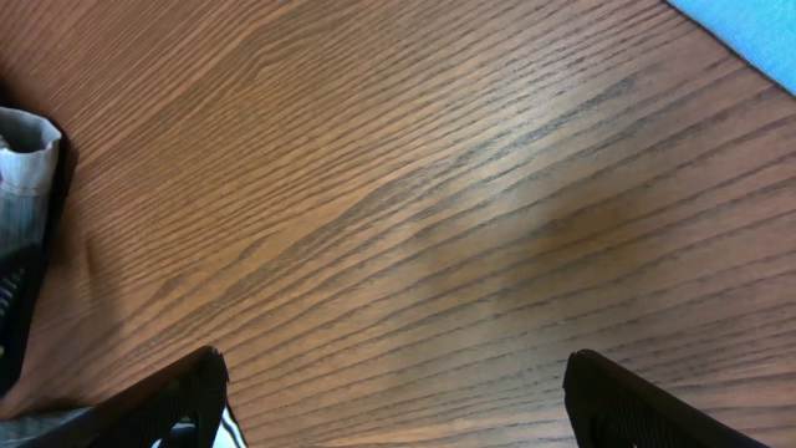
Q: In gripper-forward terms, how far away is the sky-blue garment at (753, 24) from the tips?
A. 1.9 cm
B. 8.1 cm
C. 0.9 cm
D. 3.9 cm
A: B
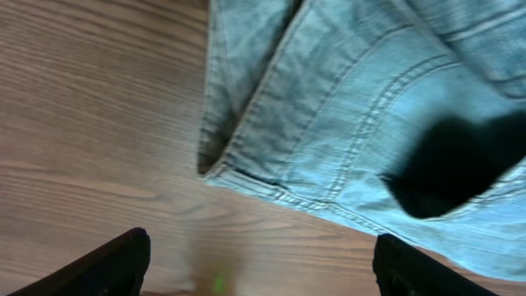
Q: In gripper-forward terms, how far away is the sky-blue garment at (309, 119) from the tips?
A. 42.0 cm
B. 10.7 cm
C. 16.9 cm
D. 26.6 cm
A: B
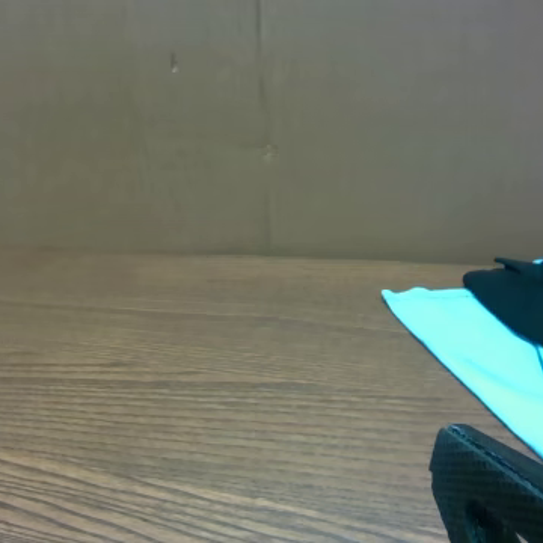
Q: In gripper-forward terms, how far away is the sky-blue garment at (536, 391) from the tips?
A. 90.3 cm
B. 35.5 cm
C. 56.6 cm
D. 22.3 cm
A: D
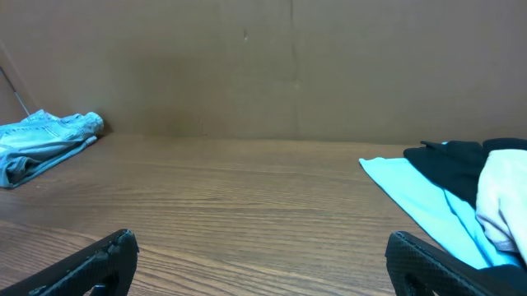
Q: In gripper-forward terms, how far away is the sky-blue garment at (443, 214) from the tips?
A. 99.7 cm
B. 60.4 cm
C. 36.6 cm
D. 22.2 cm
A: D
